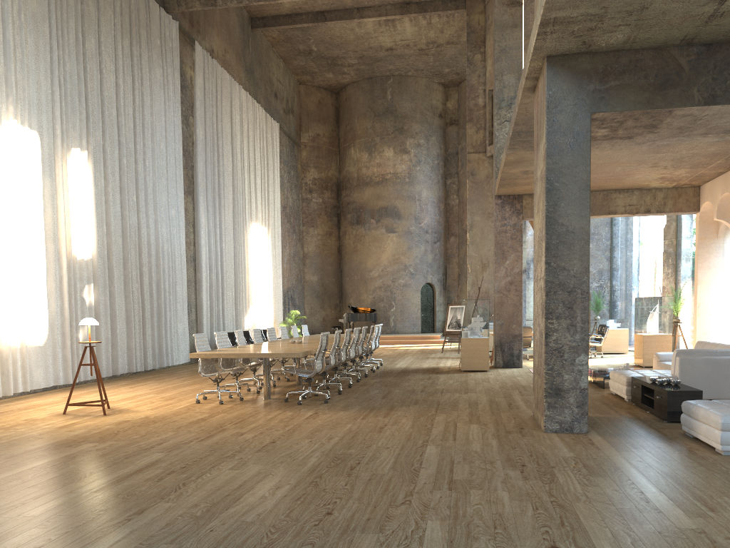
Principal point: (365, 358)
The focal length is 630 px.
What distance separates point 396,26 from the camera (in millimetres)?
22582

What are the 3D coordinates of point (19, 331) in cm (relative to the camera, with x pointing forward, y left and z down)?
(1020, 562, -44)

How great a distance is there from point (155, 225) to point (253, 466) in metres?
10.9

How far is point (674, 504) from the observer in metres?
4.11

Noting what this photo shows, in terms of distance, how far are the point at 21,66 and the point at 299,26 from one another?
1356cm

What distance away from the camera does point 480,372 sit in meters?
13.2

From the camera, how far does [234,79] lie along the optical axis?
64.5 feet

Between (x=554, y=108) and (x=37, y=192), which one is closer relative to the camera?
(x=554, y=108)

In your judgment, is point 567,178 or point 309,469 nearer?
point 309,469

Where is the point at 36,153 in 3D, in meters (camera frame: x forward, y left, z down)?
(10.59, 5.55, -3.46)

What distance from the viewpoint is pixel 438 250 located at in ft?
93.7

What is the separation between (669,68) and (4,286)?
31.3ft

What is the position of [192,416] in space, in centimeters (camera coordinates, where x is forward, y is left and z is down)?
(805, 221, 74)

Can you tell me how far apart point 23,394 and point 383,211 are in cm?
1971

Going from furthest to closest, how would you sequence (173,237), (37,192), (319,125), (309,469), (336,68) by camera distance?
1. (319,125)
2. (336,68)
3. (173,237)
4. (37,192)
5. (309,469)

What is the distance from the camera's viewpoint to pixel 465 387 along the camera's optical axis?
1062cm

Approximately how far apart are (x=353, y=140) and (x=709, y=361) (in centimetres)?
2264

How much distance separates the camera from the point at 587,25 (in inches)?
223

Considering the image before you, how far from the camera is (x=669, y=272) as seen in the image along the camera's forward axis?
1752 cm

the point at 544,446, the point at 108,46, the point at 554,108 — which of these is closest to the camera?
the point at 544,446

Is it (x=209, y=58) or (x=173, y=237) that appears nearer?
(x=173, y=237)

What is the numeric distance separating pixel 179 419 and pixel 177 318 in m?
8.56

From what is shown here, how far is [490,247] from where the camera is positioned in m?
20.8
